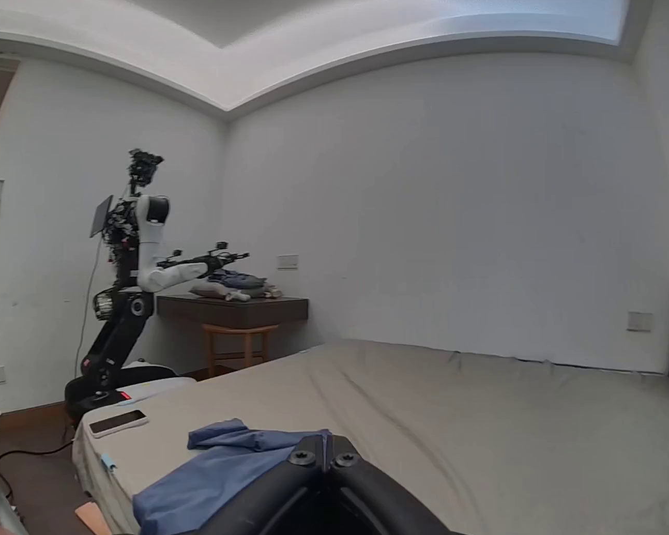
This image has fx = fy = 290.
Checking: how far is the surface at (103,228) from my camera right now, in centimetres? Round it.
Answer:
101cm.
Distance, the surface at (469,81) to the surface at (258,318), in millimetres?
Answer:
1890mm.
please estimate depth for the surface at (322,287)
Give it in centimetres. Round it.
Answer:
188cm.
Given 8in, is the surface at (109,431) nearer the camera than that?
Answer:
Nope.
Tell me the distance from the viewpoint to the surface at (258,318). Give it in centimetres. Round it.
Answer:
150cm.
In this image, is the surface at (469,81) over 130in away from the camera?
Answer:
Nope.
